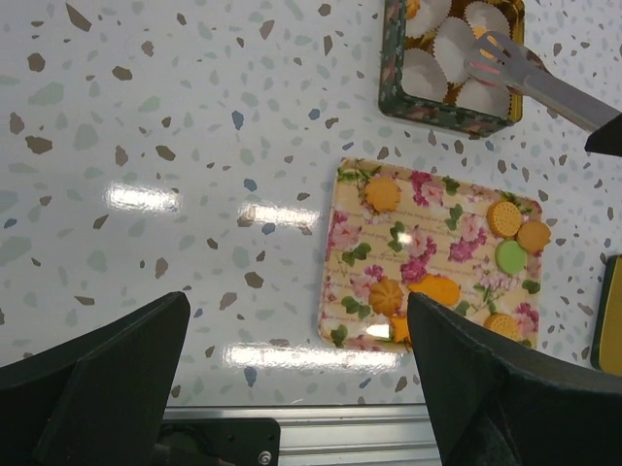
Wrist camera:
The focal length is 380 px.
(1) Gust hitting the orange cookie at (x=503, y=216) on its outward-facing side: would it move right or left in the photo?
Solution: left
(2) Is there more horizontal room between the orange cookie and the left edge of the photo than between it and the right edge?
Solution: yes
